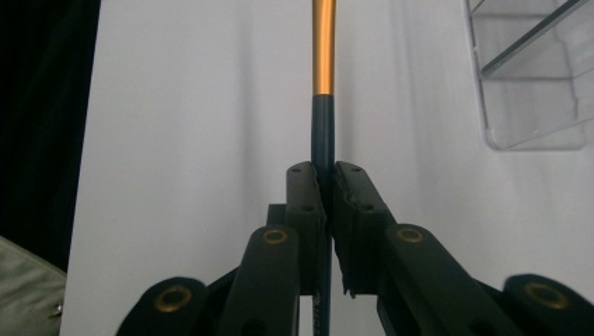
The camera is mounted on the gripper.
The camera sees the spot at (573, 275) at a depth of 160 millimeters.
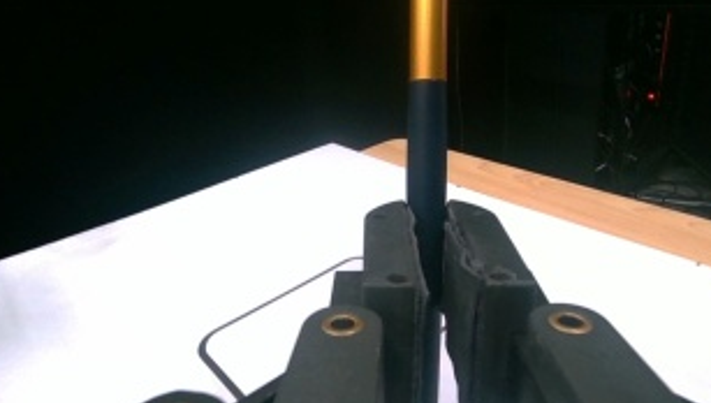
The camera sees the spot at (244, 281) at a depth of 354 millimeters.
